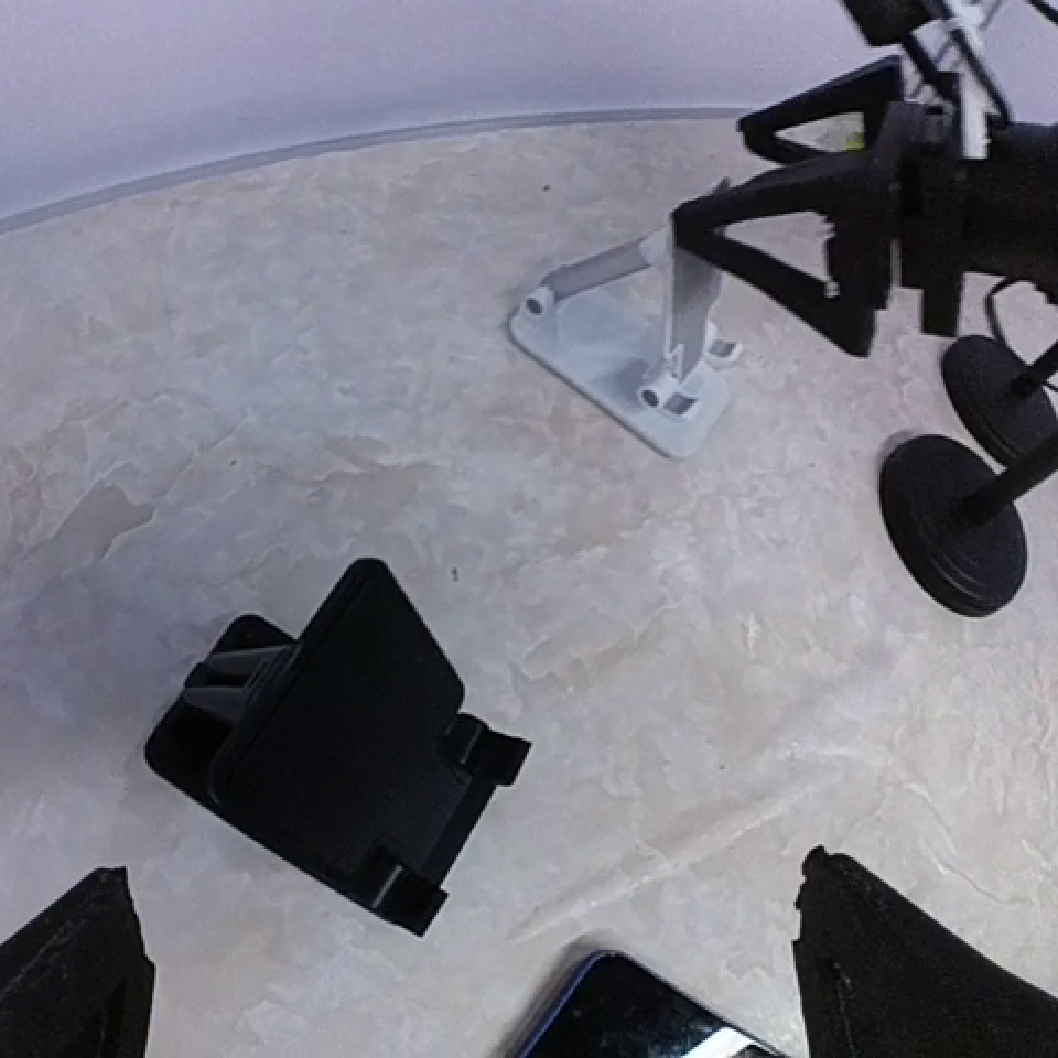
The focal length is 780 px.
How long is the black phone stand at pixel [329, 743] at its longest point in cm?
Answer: 11.4 cm
